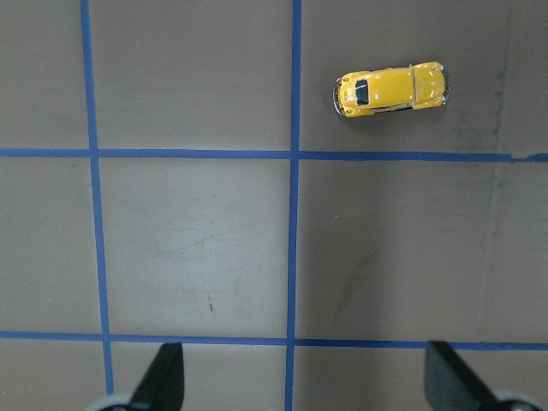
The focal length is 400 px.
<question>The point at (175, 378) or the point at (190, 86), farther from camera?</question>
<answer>The point at (190, 86).</answer>
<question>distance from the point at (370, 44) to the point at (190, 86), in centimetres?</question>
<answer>20.9 cm.</answer>
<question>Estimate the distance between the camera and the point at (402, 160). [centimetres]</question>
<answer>46.6 cm.</answer>
